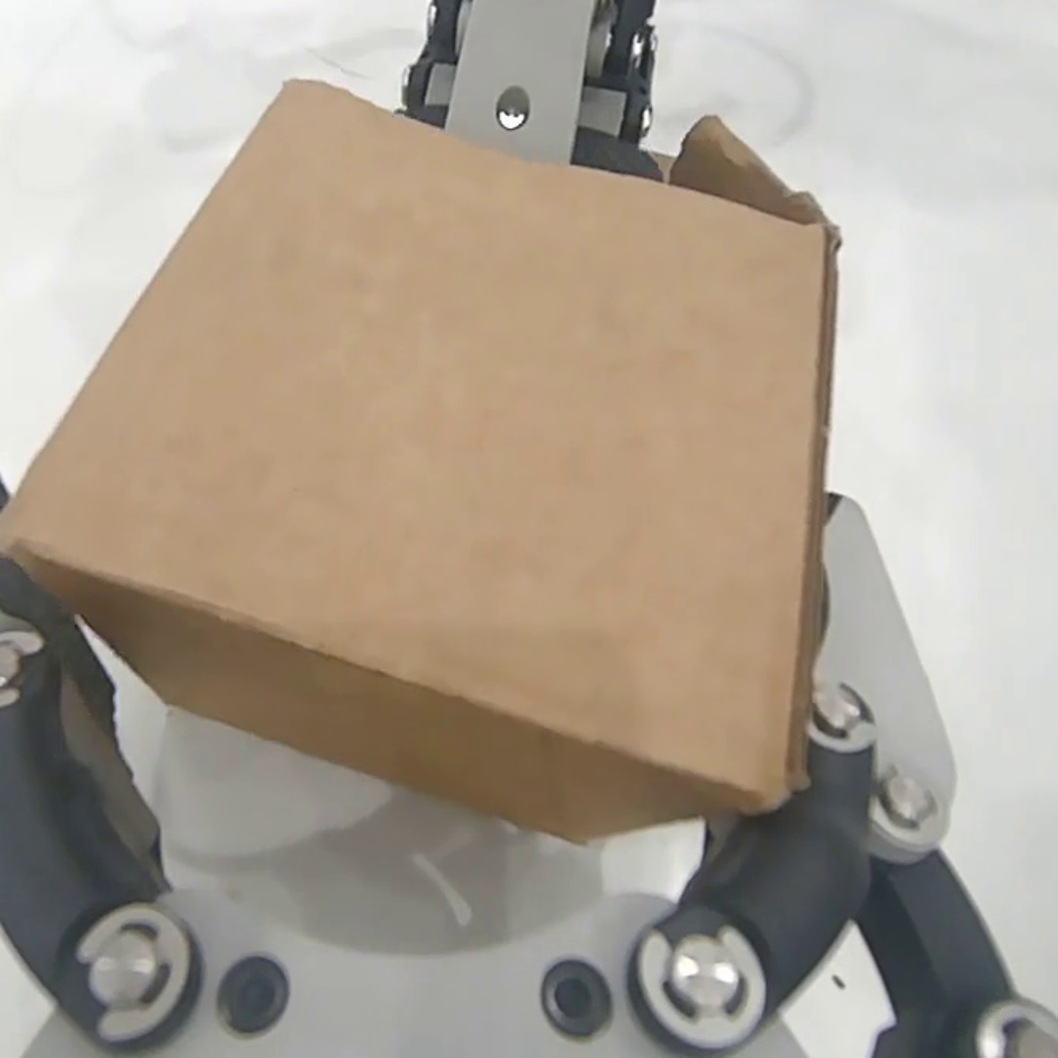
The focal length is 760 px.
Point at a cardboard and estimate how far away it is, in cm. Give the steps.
Location: (443, 481)
Edge pixels: (57, 427), (823, 496)
Size in pixels = √((823 − 57)² + (496 − 427)²) = 769 px
Actual size ≈ 8.6 cm
Distance = focal length × actual size ÷ size in pixels = 760 × 8.6 ÷ 769 = 8.5 cm
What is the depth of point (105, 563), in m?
0.077
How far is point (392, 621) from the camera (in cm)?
7.6
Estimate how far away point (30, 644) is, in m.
0.084
